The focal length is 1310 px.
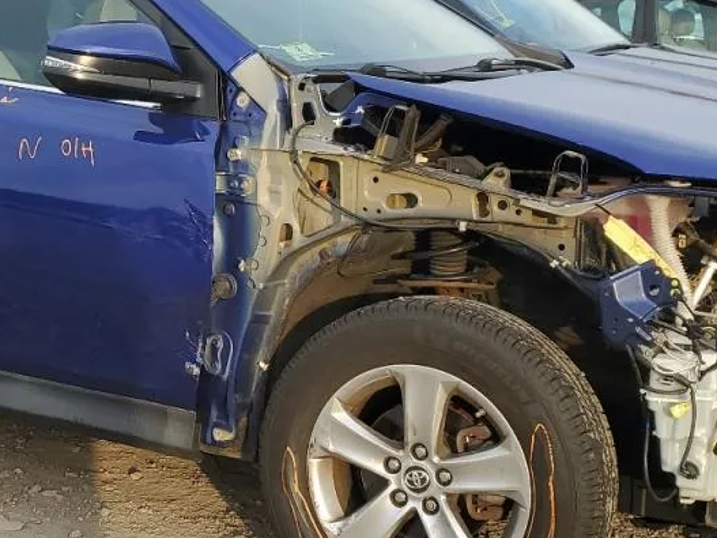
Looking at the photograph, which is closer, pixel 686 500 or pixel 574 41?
pixel 686 500

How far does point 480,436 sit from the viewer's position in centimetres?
312

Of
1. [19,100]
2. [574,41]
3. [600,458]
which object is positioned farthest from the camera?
[574,41]

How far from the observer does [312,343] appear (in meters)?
3.19

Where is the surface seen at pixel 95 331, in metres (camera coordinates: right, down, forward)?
(-0.70, 0.17, 3.43)

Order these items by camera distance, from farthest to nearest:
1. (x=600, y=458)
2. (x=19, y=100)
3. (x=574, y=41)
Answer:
(x=574, y=41) → (x=19, y=100) → (x=600, y=458)

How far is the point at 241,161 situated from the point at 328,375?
1.89 feet

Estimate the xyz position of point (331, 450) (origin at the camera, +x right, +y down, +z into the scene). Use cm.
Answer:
(-7, 44, 319)

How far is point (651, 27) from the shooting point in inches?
374

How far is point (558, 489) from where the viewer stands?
2.97 m

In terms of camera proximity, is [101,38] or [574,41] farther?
[574,41]

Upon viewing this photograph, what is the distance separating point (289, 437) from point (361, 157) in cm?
71

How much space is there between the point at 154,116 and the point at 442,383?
996 millimetres

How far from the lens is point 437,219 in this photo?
3177 millimetres

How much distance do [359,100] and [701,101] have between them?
107 cm

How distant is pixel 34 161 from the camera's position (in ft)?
11.2

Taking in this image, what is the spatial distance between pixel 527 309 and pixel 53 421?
1.32 meters

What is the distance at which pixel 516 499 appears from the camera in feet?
9.96

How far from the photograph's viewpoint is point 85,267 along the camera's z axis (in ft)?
11.1

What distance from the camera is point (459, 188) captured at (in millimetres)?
3153

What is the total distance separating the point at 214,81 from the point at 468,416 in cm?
103

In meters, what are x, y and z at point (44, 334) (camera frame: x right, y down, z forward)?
(-0.86, 0.18, 3.51)

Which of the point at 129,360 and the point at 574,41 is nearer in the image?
the point at 129,360
